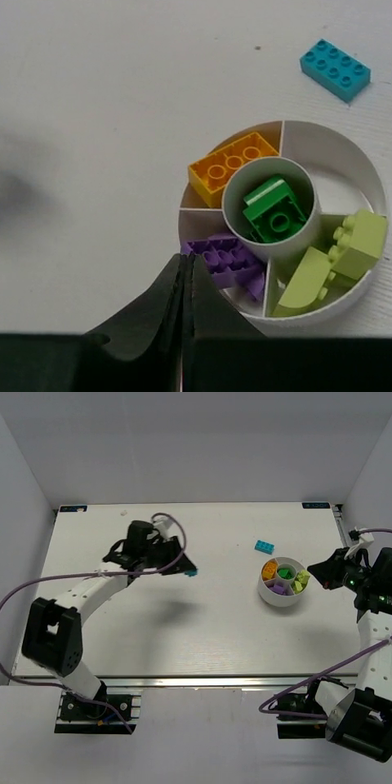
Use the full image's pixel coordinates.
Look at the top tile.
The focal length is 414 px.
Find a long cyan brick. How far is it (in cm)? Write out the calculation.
Pixel: (336, 70)
Edges: (308, 50), (363, 89)
Size in pixels = sqrt((363 - 308)**2 + (89 - 50)**2) = 67 px
True size ~ 6.7 cm
Distance from the camera = focal length * true size / size in pixels = 414 * 6.7 / 67 = 41.4 cm
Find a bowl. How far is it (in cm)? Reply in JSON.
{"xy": [375, 186], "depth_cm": 29.2}
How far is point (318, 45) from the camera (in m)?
0.41
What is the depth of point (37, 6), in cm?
62.2
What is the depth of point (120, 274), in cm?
42.2
